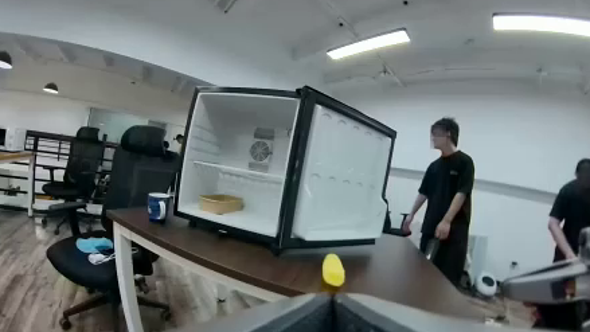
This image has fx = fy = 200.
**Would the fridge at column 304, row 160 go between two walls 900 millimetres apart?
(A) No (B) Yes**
(B) Yes

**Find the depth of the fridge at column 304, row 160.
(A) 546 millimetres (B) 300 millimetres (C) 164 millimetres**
(A) 546 millimetres

